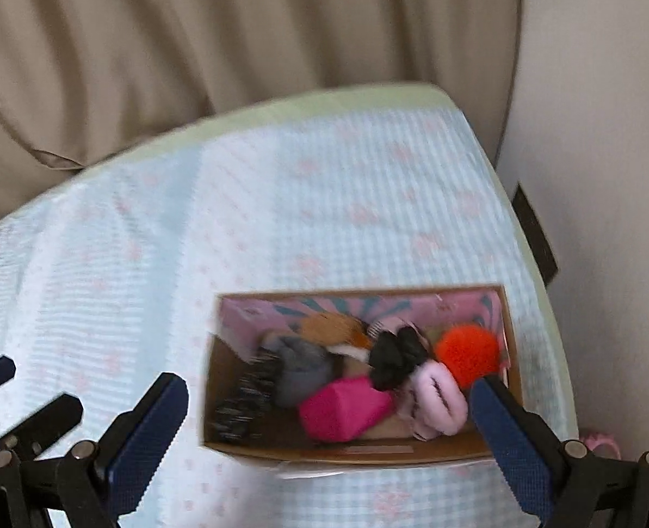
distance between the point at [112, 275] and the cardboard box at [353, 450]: 20.3 inches
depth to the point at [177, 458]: 13.6 inches
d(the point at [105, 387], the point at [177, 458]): 7.2 inches
